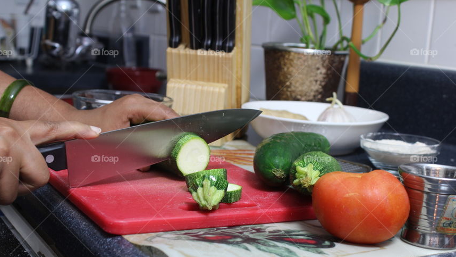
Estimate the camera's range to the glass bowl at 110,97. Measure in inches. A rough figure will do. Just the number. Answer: 42
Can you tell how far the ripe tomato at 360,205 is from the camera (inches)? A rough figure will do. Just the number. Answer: 27
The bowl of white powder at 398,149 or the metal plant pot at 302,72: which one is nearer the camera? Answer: bowl of white powder
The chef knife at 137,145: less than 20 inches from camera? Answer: no
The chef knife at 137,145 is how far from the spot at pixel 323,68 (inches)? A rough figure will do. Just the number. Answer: 14
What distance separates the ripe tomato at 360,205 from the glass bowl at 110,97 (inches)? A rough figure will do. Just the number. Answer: 19
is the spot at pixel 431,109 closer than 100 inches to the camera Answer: yes
